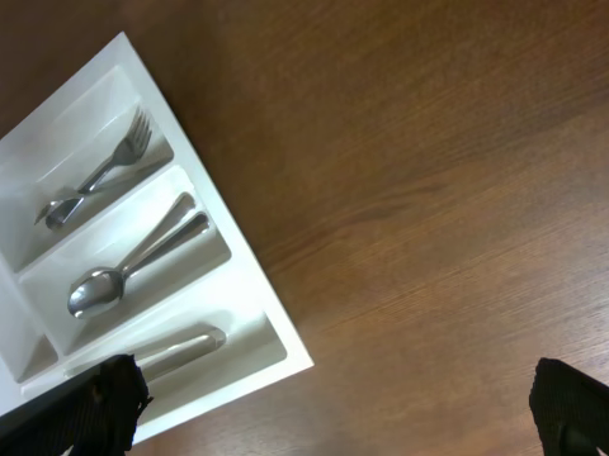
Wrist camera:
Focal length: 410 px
**Which is nearer in depth, pixel column 75, row 24 or pixel column 377, row 19?**
pixel column 377, row 19

**Range to pixel column 311, row 161, in mm?**
385

**Depth of pixel column 85, row 212 from the viewer, in mm?**
460

**please estimate depth for pixel column 308, row 95
[mm]**
375

**Which object, pixel column 150, row 283 or pixel column 451, row 128, has more distance to the camera?**
pixel column 150, row 283

**I want to know how far pixel column 377, row 19 is from pixel column 311, row 161. [mm]**
135

**How far are pixel column 75, row 24 and pixel column 85, row 212 from each other, in mm?**
194

